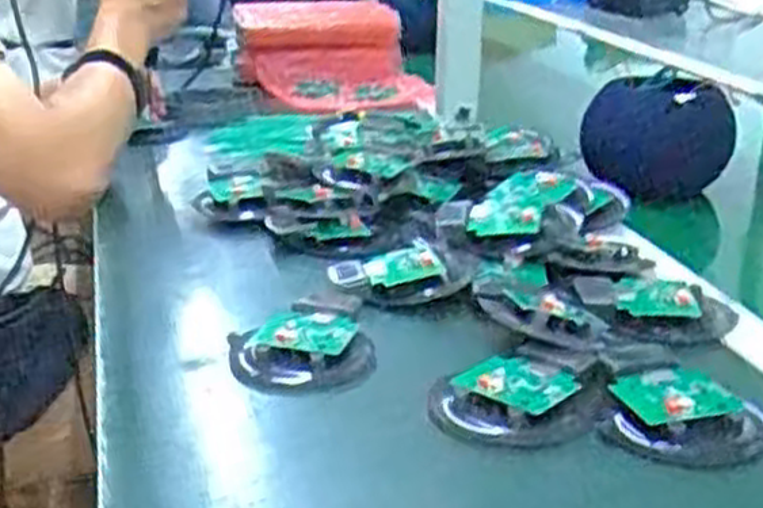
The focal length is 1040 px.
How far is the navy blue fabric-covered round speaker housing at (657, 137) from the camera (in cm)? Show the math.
Opposite edges: (579, 136), (736, 136)
Physical size: about 14.3 cm
Size in the image = 736 - 579 = 157 px
Distance from the camera = focal length * physical size / size in the image = 1040 * 14.3 / 157 = 94.7 cm
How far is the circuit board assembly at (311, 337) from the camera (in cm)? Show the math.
Opposite edges: (230, 369), (367, 335)
Physical size: about 9.3 cm
Size in the image = sqrt((367 - 230)^2 + (369 - 335)^2) = 141 px
Distance from the camera = focal length * physical size / size in the image = 1040 * 9.3 / 141 = 68.6 cm
